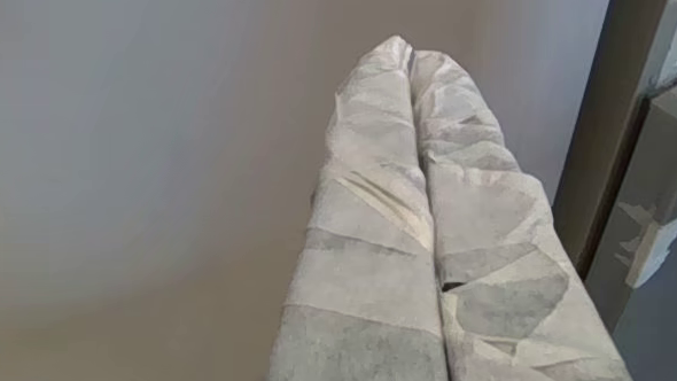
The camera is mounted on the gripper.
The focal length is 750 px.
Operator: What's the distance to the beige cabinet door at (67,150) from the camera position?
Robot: Looks like 35cm.
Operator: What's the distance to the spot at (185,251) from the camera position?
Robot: Looks like 45cm.
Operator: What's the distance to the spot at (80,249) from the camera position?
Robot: Looks like 40cm.
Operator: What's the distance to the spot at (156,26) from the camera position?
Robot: Looks like 33cm.
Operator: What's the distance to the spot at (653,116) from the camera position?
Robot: Looks like 59cm.
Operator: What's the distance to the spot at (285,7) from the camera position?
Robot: Looks like 36cm.
